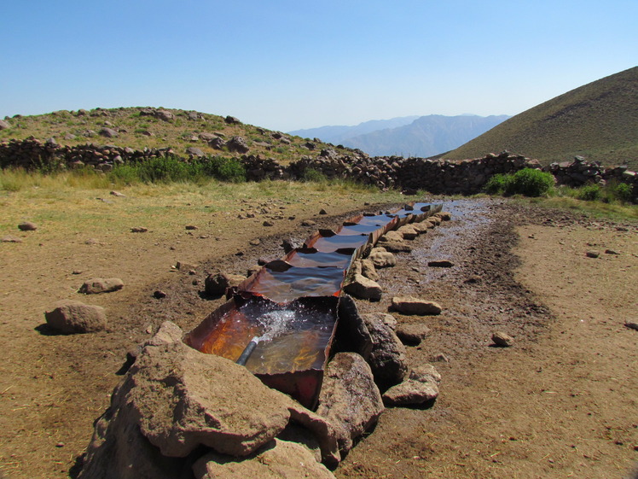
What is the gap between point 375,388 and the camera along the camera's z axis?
2727 millimetres

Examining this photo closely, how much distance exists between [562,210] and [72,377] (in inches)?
454

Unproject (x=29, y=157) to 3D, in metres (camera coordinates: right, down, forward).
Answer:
(-10.11, -2.86, 14.68)

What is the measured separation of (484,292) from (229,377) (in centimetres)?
388

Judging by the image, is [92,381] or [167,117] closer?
[92,381]

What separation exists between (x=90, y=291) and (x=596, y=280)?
624 centimetres

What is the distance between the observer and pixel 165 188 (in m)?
12.0

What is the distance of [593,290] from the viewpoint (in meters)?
5.16

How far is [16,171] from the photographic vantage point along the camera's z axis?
12.7 m

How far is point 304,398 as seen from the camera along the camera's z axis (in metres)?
2.50

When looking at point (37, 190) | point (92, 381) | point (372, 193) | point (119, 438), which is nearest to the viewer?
point (119, 438)

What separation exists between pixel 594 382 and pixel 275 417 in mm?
2636

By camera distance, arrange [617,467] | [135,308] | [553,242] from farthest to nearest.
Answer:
[553,242], [135,308], [617,467]

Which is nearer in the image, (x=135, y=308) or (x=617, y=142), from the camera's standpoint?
(x=135, y=308)

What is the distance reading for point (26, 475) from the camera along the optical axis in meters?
2.18

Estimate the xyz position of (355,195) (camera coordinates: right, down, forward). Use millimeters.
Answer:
(1177, -1441, 13656)

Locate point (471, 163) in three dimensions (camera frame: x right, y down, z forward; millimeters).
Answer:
(6048, -3016, 16703)

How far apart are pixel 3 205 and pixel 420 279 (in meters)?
8.63

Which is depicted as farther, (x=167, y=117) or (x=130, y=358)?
(x=167, y=117)

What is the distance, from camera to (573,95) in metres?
31.8

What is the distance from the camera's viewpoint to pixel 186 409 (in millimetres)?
1750

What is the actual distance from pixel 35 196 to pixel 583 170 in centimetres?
1652

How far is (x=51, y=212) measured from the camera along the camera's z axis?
28.0ft
